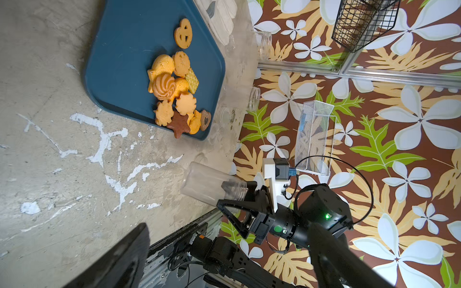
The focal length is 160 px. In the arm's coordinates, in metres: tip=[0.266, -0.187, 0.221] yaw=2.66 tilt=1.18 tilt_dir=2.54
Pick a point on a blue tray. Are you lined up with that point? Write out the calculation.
Blue tray: at (138, 24)
Going straight down, the gripper lands at: (38, 150)
Offset right in the picture ≈ 0.151 m
Offset up in the picture ≈ 0.102 m
Picture right, in the arm's axes = (cos(yaw), sin(yaw)) = (cos(2.66), sin(2.66)) = (-0.886, 0.463)
Picture up, in the arm's axes = (-sin(yaw), cos(yaw)) = (-0.463, -0.886)
Move = offset right × picture right + offset up × picture up = 0.151 × (-0.886, 0.463) + 0.102 × (-0.463, -0.886) = (-0.181, -0.020) m
New position = tip + move = (0.266, -0.187) + (-0.181, -0.020) = (0.085, -0.207) m
Distance to move = √((-0.181)² + (-0.020)²) = 0.182 m
Lined up (within 0.02 m)? 0.182 ≥ 0.02, so no
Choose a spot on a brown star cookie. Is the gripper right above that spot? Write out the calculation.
Brown star cookie: at (178, 125)
Going straight down, the gripper lands at: (38, 150)
Offset right in the picture ≈ 0.173 m
Offset up in the picture ≈ -0.051 m (measured in the arm's xy plane; from this camera angle, the point appears above the landing spot)
Picture right, in the arm's axes = (cos(yaw), sin(yaw)) = (cos(2.66), sin(2.66)) = (-0.886, 0.463)
Picture up, in the arm's axes = (-sin(yaw), cos(yaw)) = (-0.463, -0.886)
Move = offset right × picture right + offset up × picture up = 0.173 × (-0.886, 0.463) + (-0.051) × (-0.463, -0.886) = (-0.130, 0.125) m
New position = tip + move = (0.266, -0.187) + (-0.130, 0.125) = (0.136, -0.062) m
Distance to move = √((-0.130)² + 0.125²) = 0.180 m
Lined up (within 0.02 m)? 0.180 ≥ 0.02, so no
